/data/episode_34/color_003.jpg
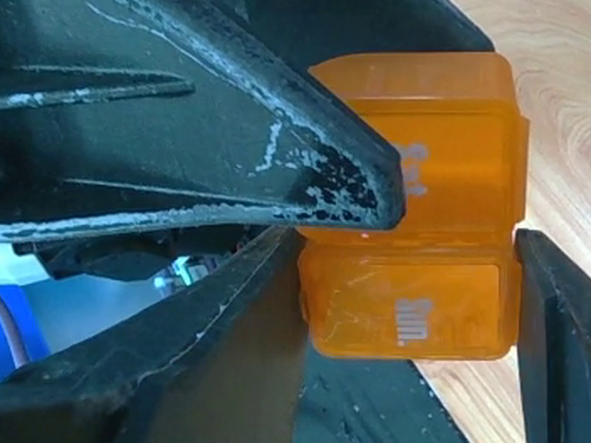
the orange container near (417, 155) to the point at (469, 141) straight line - 0.8 cm
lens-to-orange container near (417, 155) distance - 11.1 cm
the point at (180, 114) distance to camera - 11.5 cm
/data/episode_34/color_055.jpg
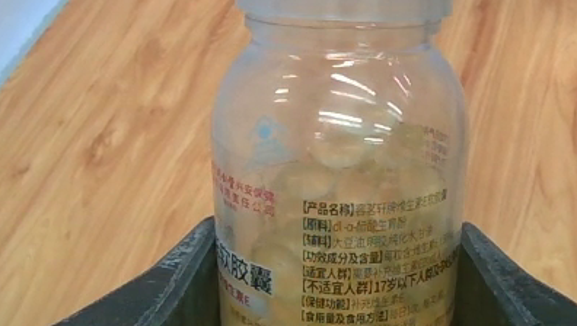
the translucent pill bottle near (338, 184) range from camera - 10.1 cm
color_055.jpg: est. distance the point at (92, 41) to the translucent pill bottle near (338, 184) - 61.0 cm
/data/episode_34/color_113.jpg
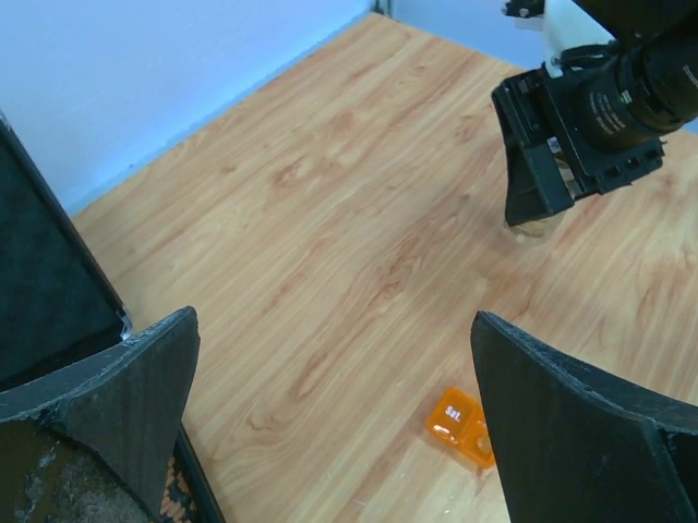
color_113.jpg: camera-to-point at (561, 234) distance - 49.7 cm
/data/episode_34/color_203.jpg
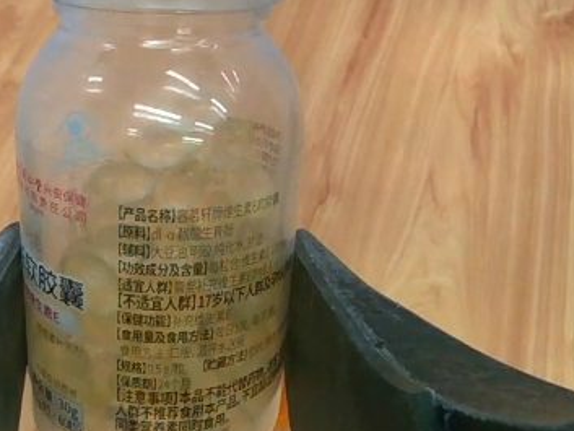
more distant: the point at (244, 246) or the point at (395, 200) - the point at (395, 200)
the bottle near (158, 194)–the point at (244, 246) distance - 1.7 cm
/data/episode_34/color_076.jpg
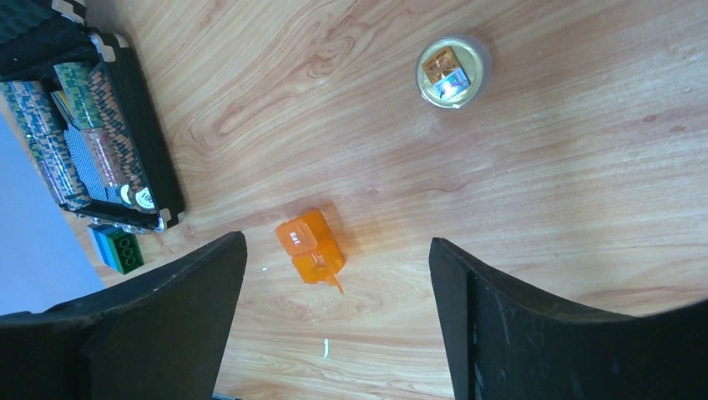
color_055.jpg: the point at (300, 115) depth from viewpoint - 10.1 cm
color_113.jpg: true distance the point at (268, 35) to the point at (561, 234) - 47.5 cm
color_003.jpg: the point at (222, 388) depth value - 9.6 cm
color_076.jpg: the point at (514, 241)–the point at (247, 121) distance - 23.4 cm
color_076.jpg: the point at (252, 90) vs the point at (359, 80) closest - the point at (359, 80)
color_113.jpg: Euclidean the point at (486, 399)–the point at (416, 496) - 26.1 cm
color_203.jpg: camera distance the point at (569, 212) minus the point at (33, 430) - 6.4 cm
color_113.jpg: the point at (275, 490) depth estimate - 36.0 cm
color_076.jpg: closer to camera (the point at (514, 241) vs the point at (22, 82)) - the point at (514, 241)
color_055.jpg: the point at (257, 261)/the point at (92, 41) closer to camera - the point at (257, 261)
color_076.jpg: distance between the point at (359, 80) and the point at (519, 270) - 16.3 cm
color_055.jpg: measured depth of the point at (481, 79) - 50.9 cm
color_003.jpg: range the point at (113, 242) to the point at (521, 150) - 33.4 cm
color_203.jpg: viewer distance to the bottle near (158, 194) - 10.0 cm
